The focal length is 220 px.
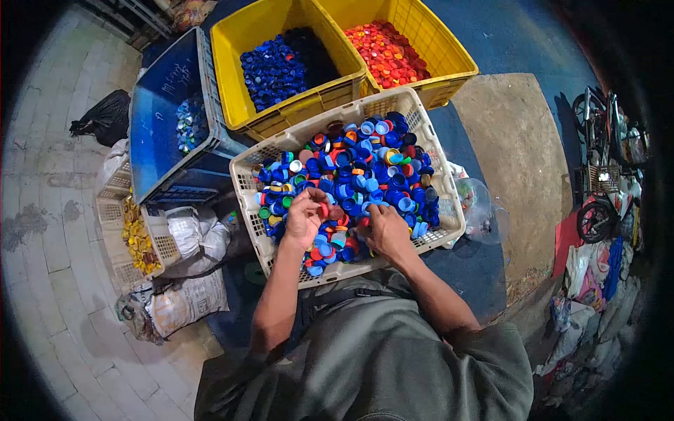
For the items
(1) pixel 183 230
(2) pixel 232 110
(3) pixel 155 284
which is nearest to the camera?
(2) pixel 232 110

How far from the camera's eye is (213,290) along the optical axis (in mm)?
1248

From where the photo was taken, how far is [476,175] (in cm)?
121.1

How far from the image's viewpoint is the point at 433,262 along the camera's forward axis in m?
1.273

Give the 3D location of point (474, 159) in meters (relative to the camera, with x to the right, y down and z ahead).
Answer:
(1.006, -0.363, 1.225)

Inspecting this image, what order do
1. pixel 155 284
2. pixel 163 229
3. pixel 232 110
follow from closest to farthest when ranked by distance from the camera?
pixel 232 110
pixel 163 229
pixel 155 284

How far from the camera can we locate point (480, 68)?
3.815 ft

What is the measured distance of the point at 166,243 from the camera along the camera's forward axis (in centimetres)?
63.2

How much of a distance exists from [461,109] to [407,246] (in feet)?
4.687

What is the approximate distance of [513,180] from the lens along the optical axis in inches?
46.59

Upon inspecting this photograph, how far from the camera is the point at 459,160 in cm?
121.7

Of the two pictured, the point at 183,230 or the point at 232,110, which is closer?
the point at 232,110

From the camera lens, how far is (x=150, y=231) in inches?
21.76

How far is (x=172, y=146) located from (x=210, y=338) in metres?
1.474

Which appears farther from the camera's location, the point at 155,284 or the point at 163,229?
the point at 155,284

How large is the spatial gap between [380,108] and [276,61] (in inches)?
22.37

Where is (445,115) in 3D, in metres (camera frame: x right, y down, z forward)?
(0.787, -0.658, 1.211)

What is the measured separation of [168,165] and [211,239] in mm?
470

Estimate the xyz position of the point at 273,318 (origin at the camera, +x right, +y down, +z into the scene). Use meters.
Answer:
(-0.106, 0.203, 0.364)

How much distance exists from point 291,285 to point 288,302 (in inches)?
1.39

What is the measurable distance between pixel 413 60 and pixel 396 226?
88.7cm

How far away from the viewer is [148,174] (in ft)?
1.895

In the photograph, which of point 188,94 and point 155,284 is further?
point 155,284
